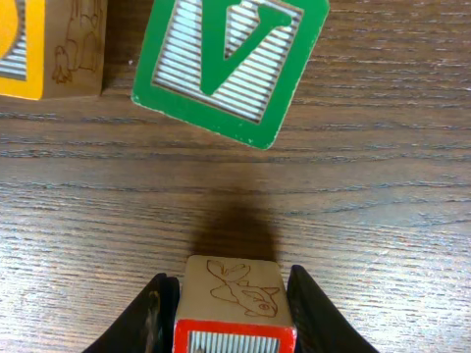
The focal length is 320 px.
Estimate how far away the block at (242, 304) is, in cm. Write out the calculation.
Physical size ≈ 2.8 cm
Endpoints: (179, 304), (287, 304)
Size in the image = 287 - 179 = 108 px
Distance = focal length · physical size / size in the image = 320 · 2.8 / 108 = 8.3 cm
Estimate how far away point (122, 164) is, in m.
0.10
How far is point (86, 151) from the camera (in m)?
0.10
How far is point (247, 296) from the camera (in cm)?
8.4
